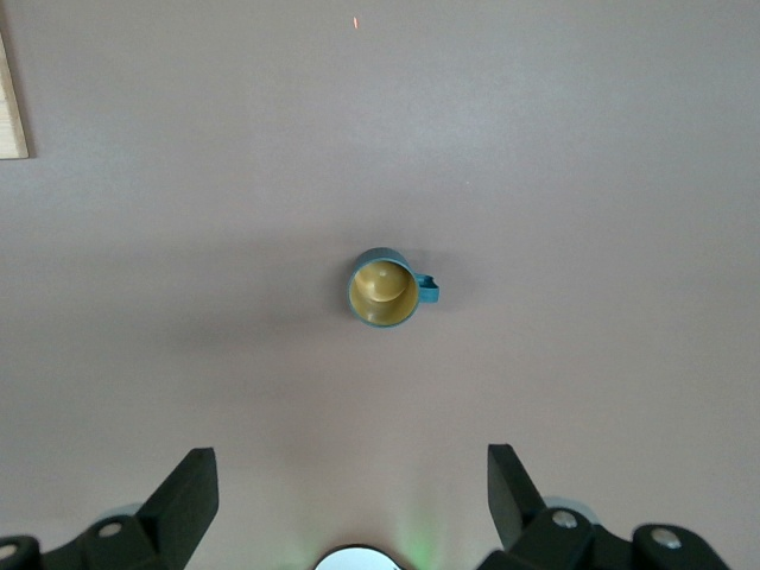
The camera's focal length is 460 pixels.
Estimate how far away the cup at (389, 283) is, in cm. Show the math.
True span ≈ 8.9 cm
Endpoints: (351, 306), (411, 270)
Apparent span = sqrt((411 - 351)^2 + (306 - 270)^2) = 70 px
Distance from the camera = focal length * true span / apparent span = 460 * 8.9 / 70 = 58.5 cm
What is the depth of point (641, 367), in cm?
63.9
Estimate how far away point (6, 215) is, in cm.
58.5
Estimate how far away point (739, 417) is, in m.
0.659
